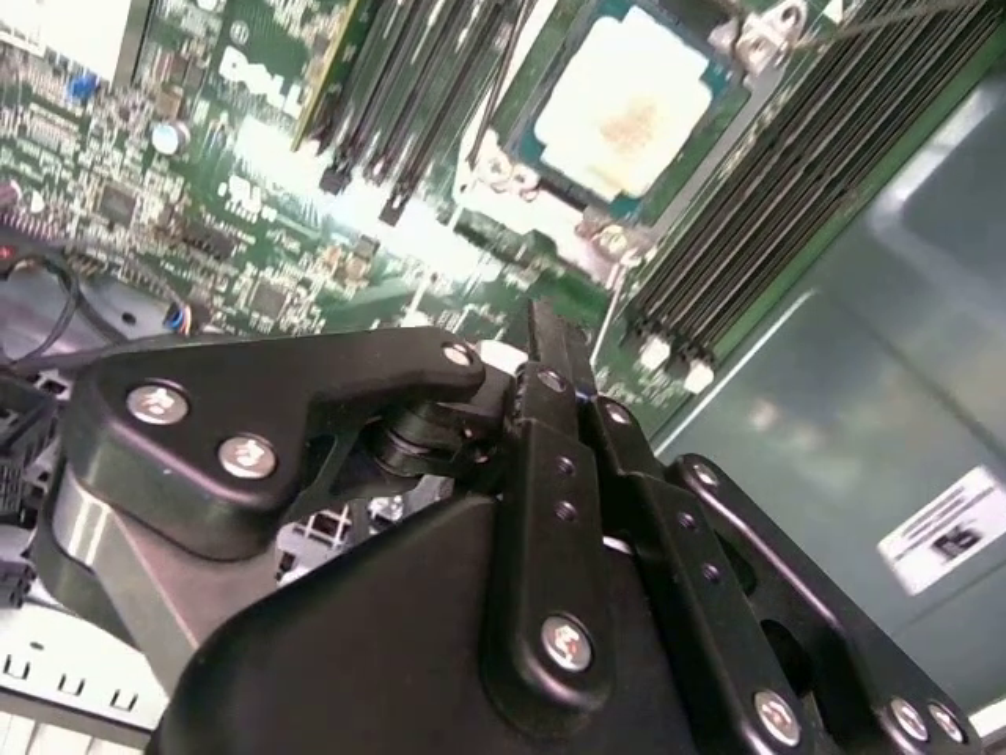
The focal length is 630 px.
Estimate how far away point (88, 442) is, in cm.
6.7
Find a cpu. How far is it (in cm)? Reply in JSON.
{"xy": [629, 103], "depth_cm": 19.0}
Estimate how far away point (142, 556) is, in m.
0.067
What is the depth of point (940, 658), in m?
0.131
